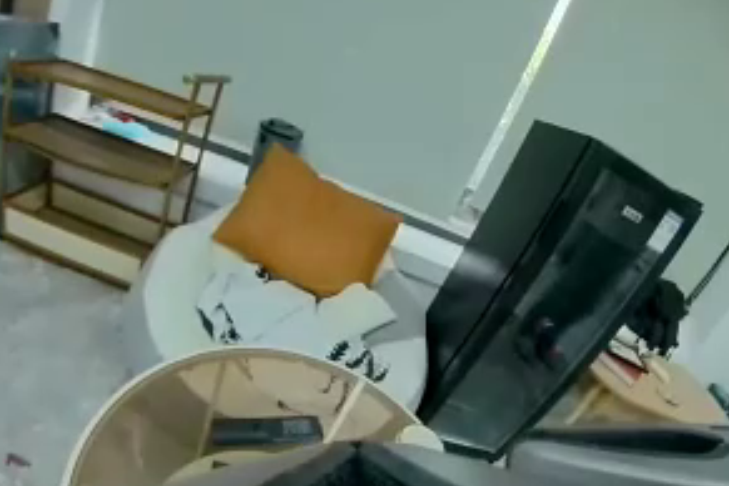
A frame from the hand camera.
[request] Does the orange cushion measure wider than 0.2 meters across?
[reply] yes
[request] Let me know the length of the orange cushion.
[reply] around 0.5 meters
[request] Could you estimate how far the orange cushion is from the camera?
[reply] around 1.2 meters
